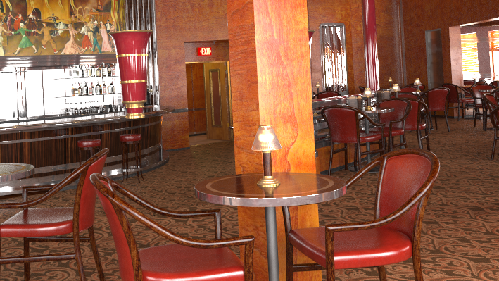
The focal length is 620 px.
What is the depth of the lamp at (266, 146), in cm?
267.4
